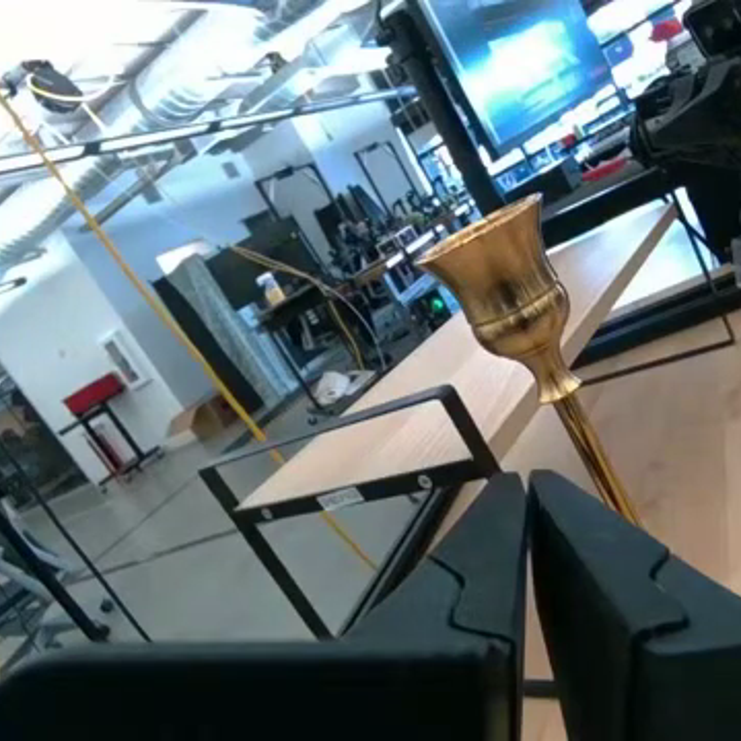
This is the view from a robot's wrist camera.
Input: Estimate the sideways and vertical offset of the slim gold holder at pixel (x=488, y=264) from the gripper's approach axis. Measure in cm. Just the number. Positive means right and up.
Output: -0.3, 2.8
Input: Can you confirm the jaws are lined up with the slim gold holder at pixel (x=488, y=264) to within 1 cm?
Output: No
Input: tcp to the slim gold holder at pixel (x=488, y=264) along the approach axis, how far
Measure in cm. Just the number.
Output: 5.1
